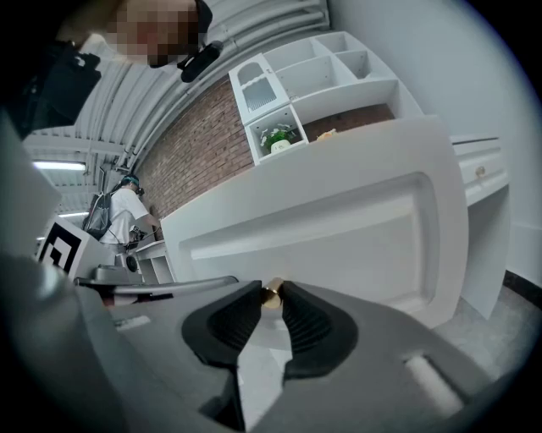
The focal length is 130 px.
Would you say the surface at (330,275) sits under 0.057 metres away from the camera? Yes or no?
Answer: No.
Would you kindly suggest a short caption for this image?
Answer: Gripper at a white furniture panel
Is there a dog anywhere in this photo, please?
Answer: No, there is no dog in view.
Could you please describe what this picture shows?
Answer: A gripper with dark fingertips is in front of a large white furniture panel, with white shelving, a brick wall and people in the background.
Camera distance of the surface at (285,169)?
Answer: Roughly 0.099 metres.
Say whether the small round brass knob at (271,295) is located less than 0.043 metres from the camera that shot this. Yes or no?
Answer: No.
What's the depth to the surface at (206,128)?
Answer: Roughly 1.137 metres.
